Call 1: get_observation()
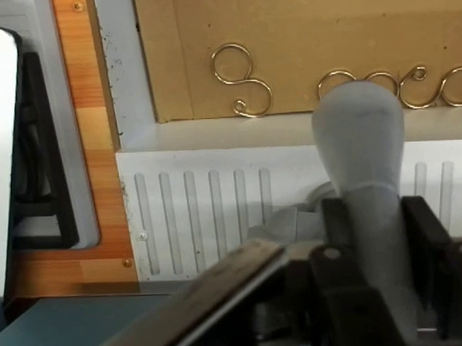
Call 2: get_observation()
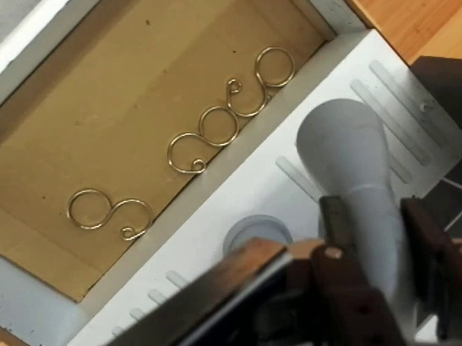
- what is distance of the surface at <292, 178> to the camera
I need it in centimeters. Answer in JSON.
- {"value_cm": 36.5}
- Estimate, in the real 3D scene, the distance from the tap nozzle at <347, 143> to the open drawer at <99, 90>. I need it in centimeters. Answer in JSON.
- {"value_cm": 30.3}
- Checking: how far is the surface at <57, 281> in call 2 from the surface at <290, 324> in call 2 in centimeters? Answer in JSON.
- {"value_cm": 39.9}
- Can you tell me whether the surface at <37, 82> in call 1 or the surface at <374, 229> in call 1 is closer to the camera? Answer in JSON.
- {"value": "surface at <374, 229> in call 1"}
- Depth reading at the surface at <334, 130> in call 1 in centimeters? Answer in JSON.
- {"value_cm": 18.7}
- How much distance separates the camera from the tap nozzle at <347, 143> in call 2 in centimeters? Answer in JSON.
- {"value_cm": 18.1}
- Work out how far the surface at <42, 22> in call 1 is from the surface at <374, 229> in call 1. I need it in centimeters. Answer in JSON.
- {"value_cm": 28.8}
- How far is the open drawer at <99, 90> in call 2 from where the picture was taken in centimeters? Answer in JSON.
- {"value_cm": 43.7}
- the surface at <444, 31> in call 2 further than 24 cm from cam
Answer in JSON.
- {"value": true}
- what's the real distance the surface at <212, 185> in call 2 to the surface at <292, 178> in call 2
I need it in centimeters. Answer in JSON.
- {"value_cm": 6.5}
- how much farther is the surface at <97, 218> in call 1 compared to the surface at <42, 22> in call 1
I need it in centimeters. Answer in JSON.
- {"value_cm": 6.5}
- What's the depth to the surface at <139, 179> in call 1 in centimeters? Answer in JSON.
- {"value_cm": 39.8}
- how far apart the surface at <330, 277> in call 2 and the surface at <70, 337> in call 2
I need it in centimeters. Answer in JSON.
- {"value_cm": 33.2}
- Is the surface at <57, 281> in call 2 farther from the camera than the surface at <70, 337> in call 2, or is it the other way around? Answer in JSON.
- {"value": "surface at <57, 281> in call 2"}
